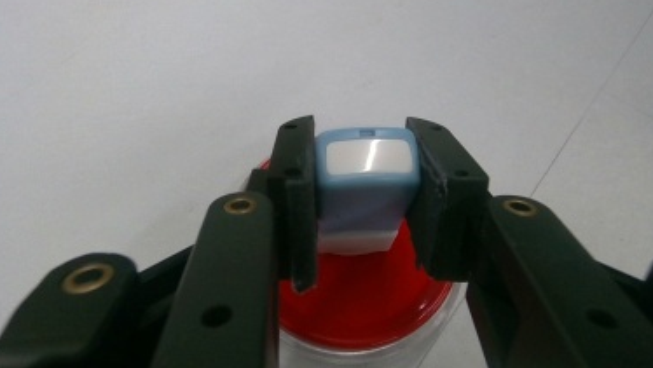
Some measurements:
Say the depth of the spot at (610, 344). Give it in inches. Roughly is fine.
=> 2
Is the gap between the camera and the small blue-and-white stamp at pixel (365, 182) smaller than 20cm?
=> yep
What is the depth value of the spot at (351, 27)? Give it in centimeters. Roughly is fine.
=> 20
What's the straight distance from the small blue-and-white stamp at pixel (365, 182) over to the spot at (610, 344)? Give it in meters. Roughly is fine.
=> 0.06
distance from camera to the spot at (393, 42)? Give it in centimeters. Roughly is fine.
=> 19
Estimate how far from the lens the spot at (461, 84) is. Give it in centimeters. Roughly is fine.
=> 18
